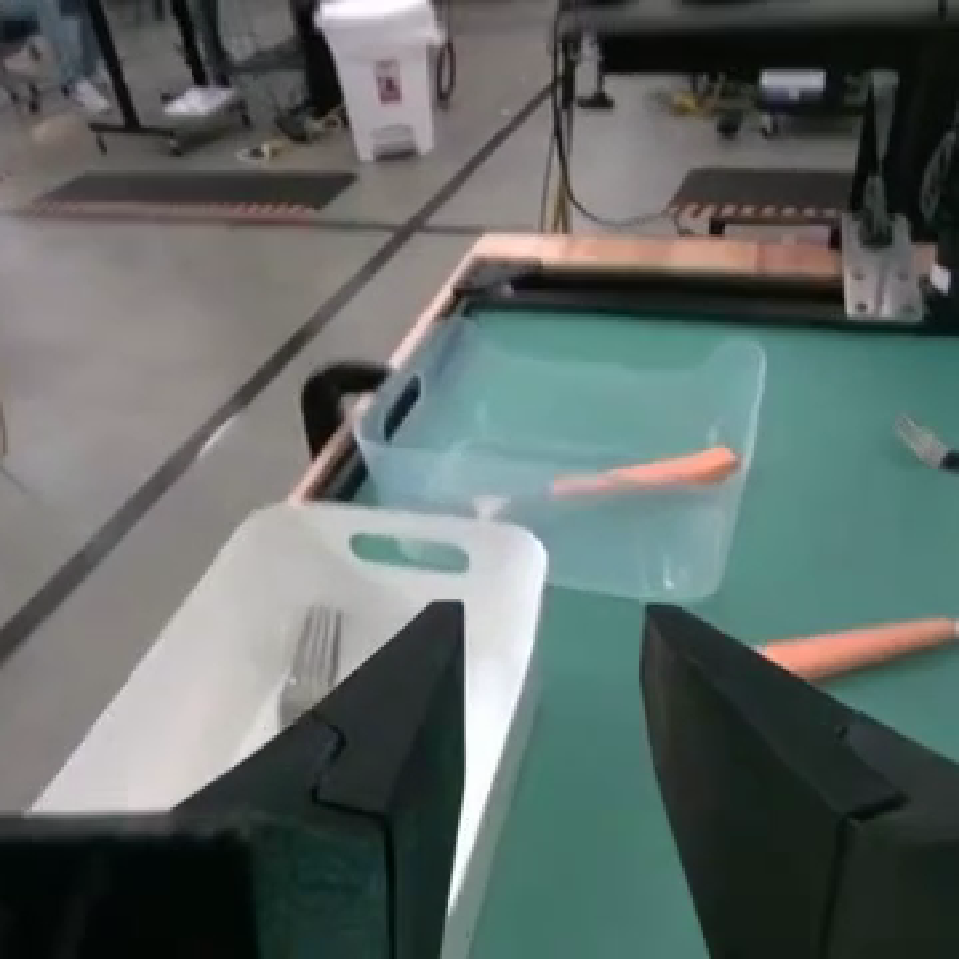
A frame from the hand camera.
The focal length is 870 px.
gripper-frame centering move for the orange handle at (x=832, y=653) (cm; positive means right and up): [14.4, -14.1]
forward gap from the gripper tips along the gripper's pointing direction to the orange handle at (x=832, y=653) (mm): 232
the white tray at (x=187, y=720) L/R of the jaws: left
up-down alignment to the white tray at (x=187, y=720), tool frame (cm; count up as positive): -14.1
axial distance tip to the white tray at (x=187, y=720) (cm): 18.2
